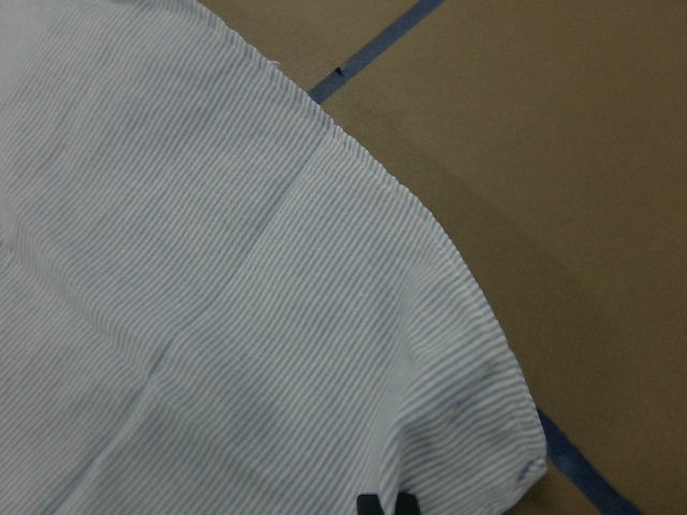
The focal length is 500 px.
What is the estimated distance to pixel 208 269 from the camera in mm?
204

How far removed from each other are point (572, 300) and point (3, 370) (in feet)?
0.758

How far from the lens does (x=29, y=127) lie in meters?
0.224

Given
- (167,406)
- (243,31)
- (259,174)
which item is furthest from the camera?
(243,31)

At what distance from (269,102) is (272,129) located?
0.038 ft

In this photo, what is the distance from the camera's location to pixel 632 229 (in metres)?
0.192

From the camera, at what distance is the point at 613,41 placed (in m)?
0.222

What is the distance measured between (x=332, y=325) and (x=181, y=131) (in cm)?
10.9

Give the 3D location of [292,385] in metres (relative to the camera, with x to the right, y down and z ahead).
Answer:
(-0.020, 0.049, 0.186)

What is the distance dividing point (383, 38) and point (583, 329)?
0.534 feet

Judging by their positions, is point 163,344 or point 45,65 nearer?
point 163,344

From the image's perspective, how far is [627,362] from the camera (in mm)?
176

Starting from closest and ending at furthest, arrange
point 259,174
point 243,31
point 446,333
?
point 446,333 < point 259,174 < point 243,31

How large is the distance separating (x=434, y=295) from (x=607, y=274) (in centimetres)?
7.0

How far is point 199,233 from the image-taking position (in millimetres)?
208

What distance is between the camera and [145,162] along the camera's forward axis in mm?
218

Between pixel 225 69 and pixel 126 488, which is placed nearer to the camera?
pixel 126 488

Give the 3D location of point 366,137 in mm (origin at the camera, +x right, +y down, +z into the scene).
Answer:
(10, -53, 225)

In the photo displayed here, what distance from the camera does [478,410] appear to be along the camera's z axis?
157 millimetres

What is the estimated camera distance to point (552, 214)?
0.654 feet

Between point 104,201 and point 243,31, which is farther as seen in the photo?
point 243,31

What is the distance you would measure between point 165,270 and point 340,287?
7.4cm

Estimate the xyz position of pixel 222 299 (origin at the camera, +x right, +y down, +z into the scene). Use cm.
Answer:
(-4.9, 1.8, 20.1)
